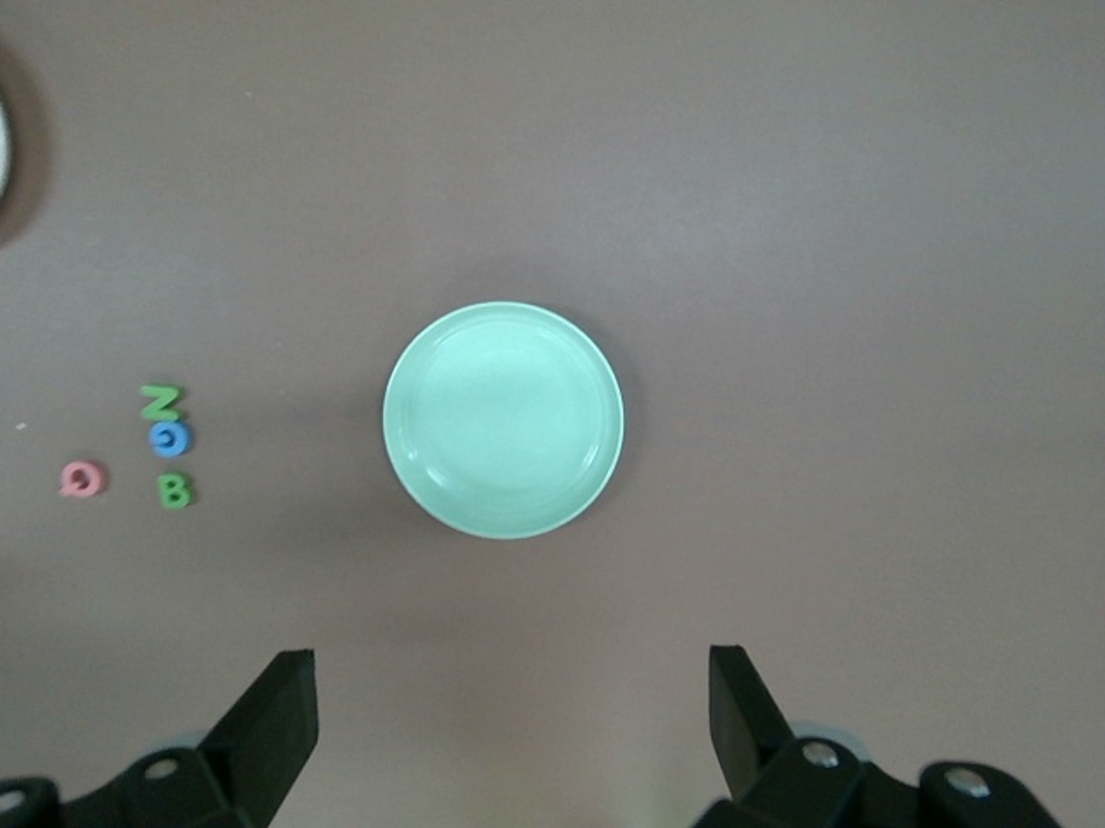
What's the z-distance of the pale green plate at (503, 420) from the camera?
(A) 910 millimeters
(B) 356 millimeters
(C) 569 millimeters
C

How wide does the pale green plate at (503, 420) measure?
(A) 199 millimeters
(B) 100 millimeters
A

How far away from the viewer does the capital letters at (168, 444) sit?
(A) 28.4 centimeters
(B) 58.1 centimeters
B

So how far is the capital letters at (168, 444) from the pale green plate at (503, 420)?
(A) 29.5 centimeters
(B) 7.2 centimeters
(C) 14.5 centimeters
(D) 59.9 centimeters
A

